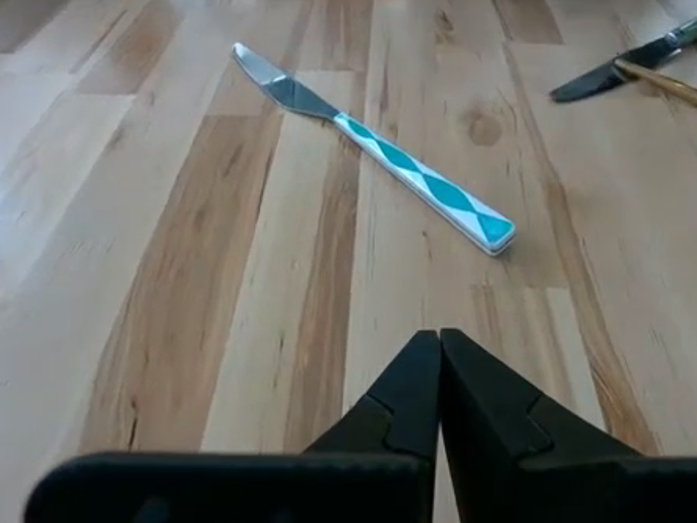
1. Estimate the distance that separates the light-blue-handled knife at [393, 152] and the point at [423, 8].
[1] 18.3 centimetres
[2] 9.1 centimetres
1
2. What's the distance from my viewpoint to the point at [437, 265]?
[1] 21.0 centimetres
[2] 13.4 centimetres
1
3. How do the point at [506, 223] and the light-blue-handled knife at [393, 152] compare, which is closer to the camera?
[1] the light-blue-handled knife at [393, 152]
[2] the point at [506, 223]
2
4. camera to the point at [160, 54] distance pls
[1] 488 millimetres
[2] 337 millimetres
2
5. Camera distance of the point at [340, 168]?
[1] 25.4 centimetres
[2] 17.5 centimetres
1
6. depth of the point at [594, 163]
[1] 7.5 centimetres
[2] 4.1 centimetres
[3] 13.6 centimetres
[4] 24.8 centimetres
4
